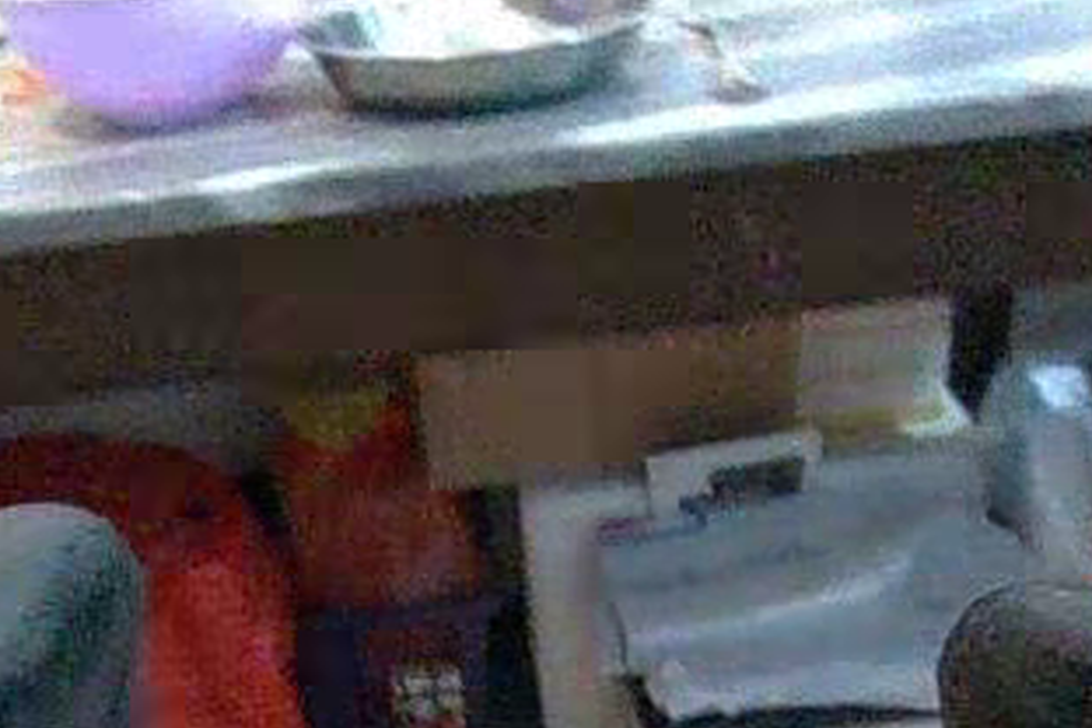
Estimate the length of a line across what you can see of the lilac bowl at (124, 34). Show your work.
True size ≈ 12.1 cm
Edges: (17, 49), (302, 11)
Apparent size = √((302 − 17)² + (49 − 11)²) = 288 px
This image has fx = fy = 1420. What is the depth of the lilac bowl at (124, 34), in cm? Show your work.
Distance from the camera = focal length × true size / apparent size = 1420 × 12.1 / 288 = 59.7 cm
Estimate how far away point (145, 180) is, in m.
0.557
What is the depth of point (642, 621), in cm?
103.3
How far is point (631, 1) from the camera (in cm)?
63.3
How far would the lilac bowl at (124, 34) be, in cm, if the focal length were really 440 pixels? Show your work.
Distance from the camera = focal length × true size / apparent size = 440 × 12.1 / 288 = 18.5 cm
